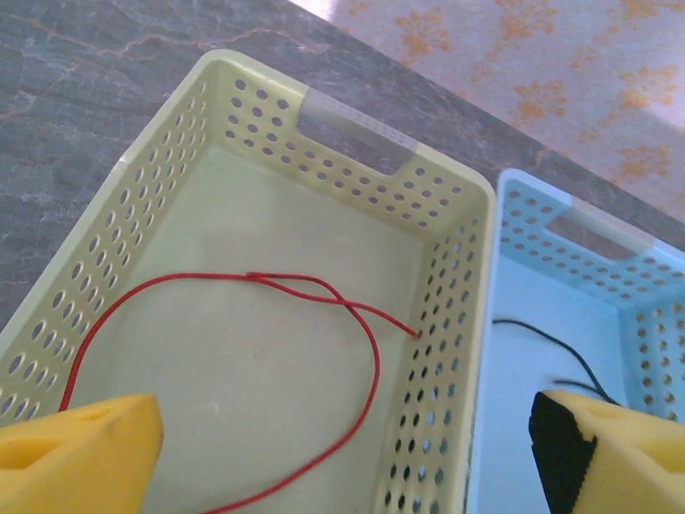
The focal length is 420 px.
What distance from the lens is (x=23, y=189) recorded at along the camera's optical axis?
264 mm

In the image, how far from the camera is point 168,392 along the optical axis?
0.243 metres

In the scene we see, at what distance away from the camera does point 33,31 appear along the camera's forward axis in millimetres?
312

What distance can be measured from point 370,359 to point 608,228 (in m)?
0.209

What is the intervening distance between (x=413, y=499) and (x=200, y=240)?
20.4 cm

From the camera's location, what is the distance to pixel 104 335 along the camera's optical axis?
0.243 meters

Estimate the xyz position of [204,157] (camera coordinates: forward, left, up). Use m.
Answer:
(0.313, 0.099, 0.075)

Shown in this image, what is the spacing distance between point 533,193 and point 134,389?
11.68 inches

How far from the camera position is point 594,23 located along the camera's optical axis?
1.210 feet

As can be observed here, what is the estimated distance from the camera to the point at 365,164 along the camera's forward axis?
324 mm

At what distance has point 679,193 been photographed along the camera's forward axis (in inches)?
19.04

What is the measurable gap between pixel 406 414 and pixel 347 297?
0.296 feet

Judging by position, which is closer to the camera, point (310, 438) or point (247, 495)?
point (247, 495)

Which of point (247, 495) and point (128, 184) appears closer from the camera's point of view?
point (128, 184)

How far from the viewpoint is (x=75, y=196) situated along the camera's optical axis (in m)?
0.274

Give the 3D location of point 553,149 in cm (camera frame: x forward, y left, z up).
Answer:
(48.1, -24.9, 12.5)

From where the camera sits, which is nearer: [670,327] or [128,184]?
[128,184]

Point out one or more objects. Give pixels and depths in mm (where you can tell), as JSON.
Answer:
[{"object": "red wire", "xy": [215, 274]}, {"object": "yellow basket", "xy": [258, 107], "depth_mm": 279}]
